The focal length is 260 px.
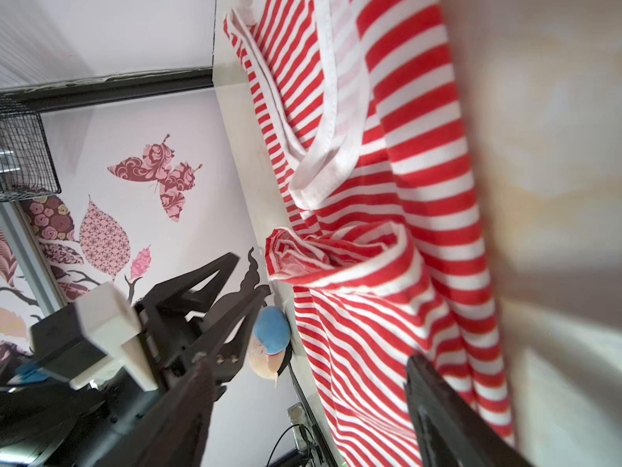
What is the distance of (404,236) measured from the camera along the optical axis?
3.23 inches

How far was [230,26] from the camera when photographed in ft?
0.788

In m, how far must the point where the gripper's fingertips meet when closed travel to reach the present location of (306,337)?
0.132

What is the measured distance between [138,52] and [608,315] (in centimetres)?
66.2

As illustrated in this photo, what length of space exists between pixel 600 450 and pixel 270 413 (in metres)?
0.894

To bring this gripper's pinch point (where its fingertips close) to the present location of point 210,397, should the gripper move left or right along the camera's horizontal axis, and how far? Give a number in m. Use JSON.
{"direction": "left", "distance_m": 0.036}

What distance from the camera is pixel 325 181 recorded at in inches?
5.66

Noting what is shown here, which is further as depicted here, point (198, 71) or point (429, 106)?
point (198, 71)

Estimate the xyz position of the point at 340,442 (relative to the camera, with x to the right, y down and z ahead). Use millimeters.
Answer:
(22, 148, 203)

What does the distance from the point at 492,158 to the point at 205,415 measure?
0.383ft

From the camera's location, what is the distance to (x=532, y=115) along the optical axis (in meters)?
0.060

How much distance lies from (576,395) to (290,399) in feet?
2.923

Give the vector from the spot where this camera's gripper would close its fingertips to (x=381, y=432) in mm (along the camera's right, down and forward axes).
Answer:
(39, 54, 51)

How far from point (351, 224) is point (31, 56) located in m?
0.615

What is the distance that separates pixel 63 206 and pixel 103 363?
22.13 inches

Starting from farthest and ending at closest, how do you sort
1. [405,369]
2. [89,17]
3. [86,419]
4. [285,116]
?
[89,17] → [86,419] → [285,116] → [405,369]

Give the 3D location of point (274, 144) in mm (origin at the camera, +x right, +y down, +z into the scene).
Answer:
(-32, -72, 225)

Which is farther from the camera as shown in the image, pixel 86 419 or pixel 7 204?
pixel 7 204

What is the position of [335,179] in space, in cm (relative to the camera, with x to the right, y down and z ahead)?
(1.3, -2.7, 13.9)

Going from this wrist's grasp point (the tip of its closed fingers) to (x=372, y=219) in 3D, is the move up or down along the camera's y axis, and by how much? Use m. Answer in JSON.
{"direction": "up", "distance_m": 0.055}

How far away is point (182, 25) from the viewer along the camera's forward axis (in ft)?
1.431

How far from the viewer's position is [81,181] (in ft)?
1.857

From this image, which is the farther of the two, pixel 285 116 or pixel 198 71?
pixel 198 71

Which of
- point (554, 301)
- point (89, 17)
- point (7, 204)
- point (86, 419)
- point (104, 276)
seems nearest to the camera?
point (554, 301)

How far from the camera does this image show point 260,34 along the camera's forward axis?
0.676 ft

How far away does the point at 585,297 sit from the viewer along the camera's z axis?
0.205ft

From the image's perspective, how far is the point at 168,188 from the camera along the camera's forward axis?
632 millimetres
